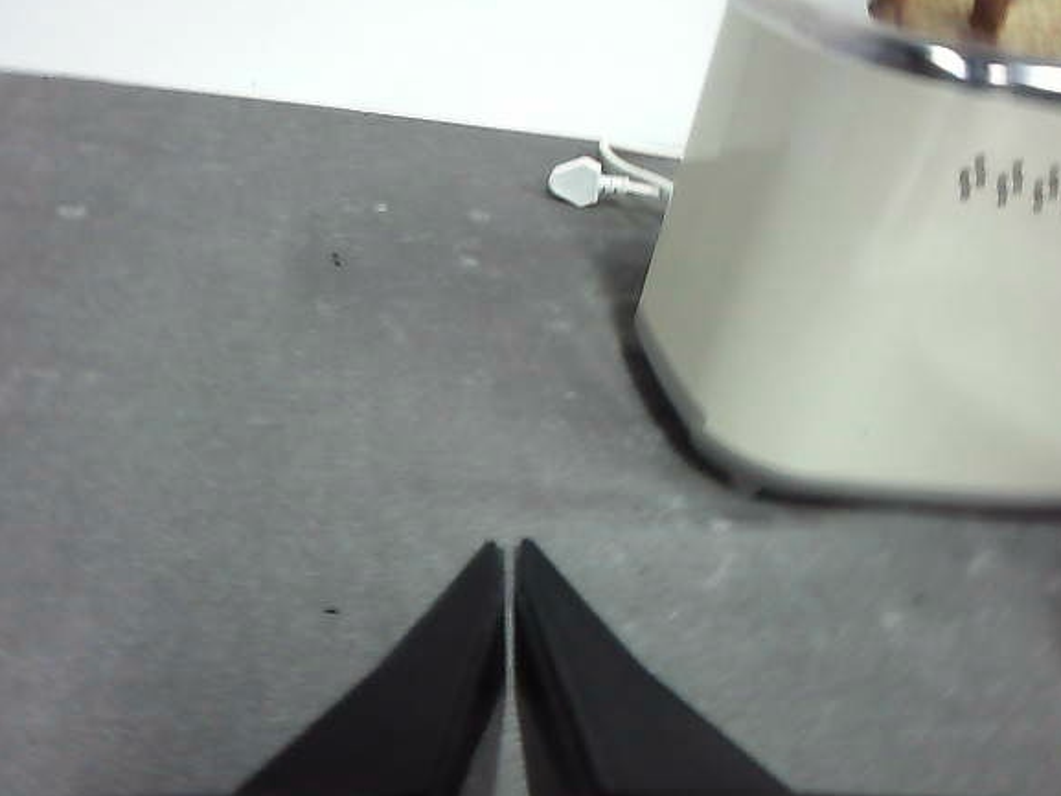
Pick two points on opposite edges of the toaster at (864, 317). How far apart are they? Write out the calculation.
Real size ~ 18.3 cm
Edges: (855, 499), (879, 23)
Apparent size = sqrt((879 - 855)**2 + (499 - 23)**2) = 477 px
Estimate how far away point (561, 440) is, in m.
0.363
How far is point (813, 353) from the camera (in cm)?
30.9
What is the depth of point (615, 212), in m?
0.613
